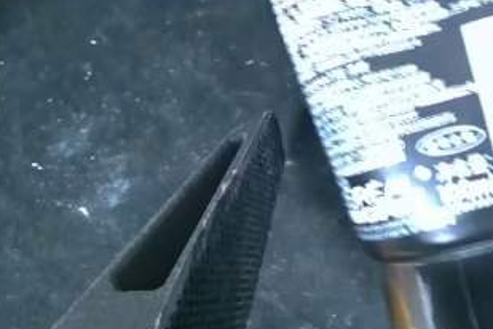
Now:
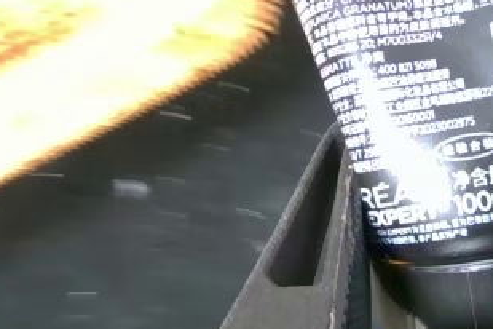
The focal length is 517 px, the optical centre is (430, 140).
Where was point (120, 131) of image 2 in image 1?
out of view
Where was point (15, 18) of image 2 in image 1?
out of view
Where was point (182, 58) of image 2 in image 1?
out of view
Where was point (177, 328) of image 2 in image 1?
out of view
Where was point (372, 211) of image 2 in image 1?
moved
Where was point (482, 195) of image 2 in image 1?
moved
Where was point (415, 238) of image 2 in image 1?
moved
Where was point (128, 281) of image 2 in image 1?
out of view
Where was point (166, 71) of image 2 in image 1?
out of view
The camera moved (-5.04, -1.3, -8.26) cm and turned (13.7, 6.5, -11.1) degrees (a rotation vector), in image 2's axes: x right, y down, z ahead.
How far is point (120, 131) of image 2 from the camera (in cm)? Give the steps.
Same point in image 1: out of view, so can't triangulate
Estimated depth ~ 19.7 cm
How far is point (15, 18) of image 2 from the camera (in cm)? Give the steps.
Same point in image 1: out of view, so can't triangulate
Estimated depth ~ 18.7 cm
